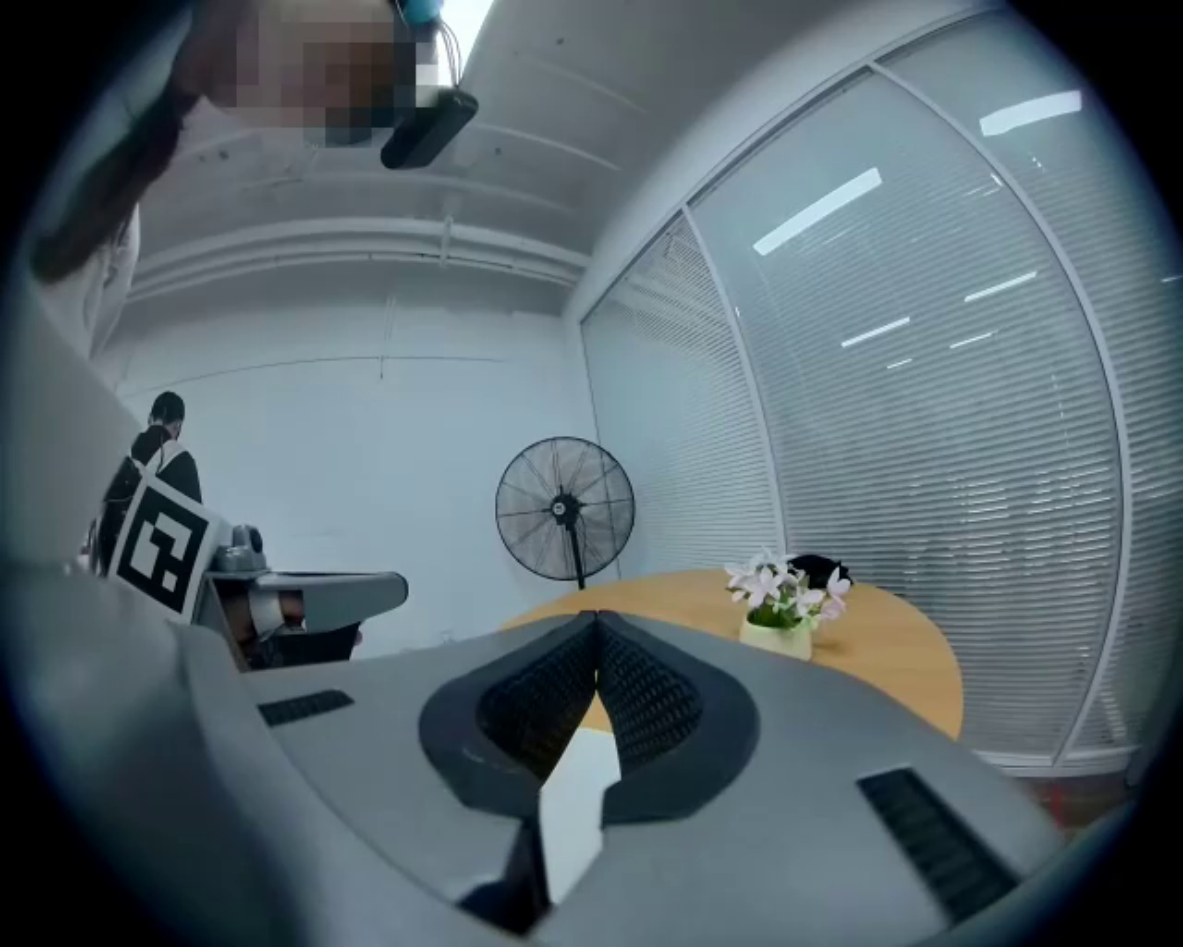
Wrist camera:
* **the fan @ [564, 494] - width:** 79 centimeters
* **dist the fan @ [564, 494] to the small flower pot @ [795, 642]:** 128 centimeters
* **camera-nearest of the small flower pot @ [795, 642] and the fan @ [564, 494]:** the small flower pot
